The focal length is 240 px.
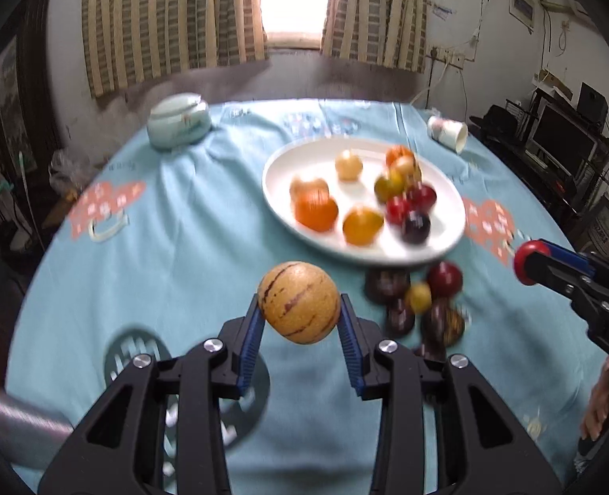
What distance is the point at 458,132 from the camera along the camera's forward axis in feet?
1.286

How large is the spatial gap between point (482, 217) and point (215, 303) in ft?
1.205

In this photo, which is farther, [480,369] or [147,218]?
[147,218]

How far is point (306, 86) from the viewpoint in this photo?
0.916m

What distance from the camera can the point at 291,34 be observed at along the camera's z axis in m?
0.729

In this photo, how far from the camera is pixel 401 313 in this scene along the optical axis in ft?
0.589

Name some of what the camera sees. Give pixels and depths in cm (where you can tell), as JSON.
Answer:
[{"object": "red fruit", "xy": [522, 261]}, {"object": "pale green lidded jar", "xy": [179, 121], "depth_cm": 35.6}, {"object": "metal cylinder", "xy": [18, 426]}, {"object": "white plate", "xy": [284, 200]}, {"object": "paper cup", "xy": [448, 134], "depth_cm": 41.4}]

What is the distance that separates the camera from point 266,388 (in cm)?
15.8

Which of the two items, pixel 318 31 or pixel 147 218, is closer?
pixel 147 218

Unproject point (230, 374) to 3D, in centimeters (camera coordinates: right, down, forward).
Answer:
(-2.4, 4.2, 7.0)

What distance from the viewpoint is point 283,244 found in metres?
0.250

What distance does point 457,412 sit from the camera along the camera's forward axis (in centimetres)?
4.7

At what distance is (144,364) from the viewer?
0.206 ft

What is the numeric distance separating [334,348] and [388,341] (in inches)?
4.42

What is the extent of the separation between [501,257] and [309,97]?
40.36 inches

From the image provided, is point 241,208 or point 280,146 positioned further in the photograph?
point 280,146

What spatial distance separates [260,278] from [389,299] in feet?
0.383

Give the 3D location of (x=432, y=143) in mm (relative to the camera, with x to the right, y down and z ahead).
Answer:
(286, -227, 450)
